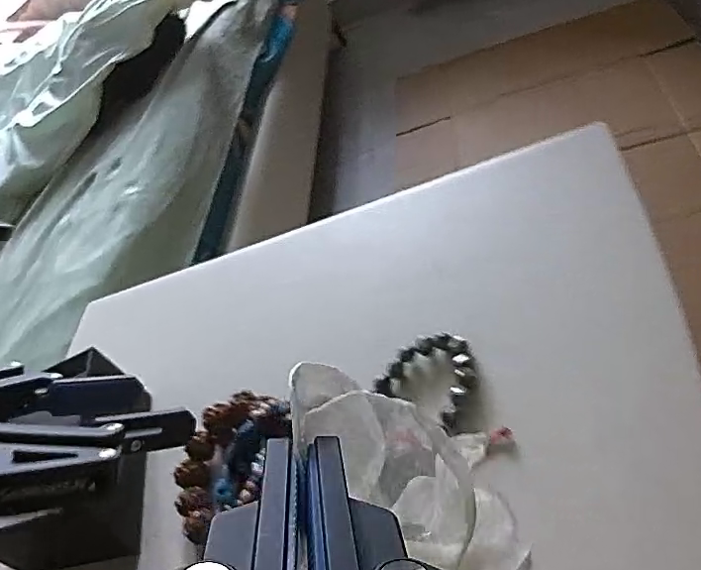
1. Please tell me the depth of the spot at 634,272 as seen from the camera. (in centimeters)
Approx. 26.5 cm.
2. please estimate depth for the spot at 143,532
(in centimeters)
Approx. 30.6 cm.
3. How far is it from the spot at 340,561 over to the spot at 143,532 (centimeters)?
Approx. 27.0 cm.
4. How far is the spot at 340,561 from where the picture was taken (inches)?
Approx. 3.2 in.
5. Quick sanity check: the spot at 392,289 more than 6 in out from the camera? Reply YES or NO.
YES.
